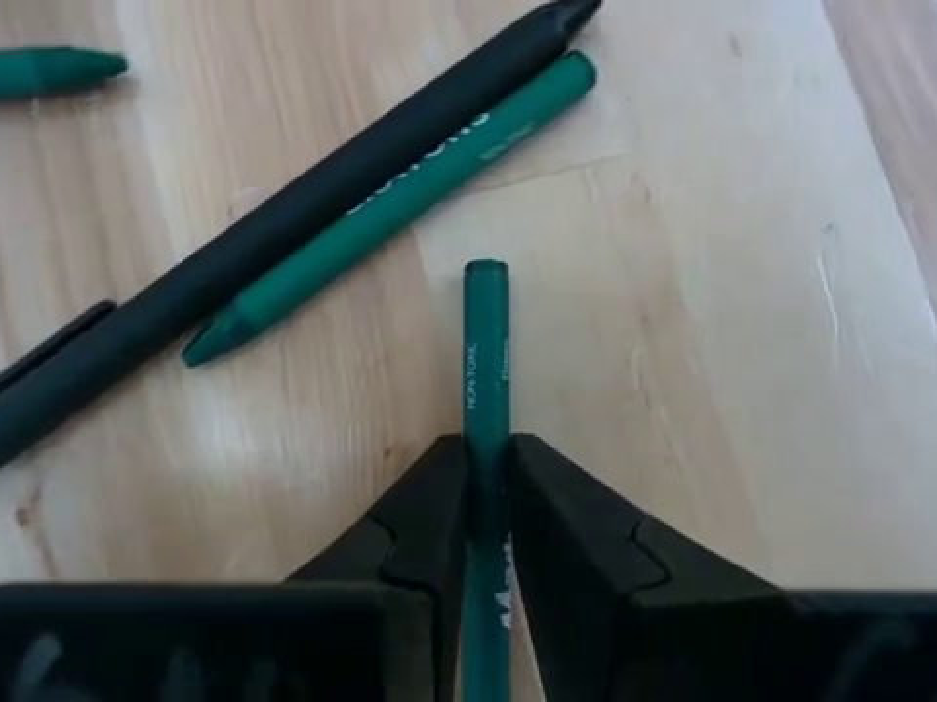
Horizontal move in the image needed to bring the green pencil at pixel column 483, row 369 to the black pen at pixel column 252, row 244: left.
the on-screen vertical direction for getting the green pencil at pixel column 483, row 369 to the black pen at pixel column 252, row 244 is up
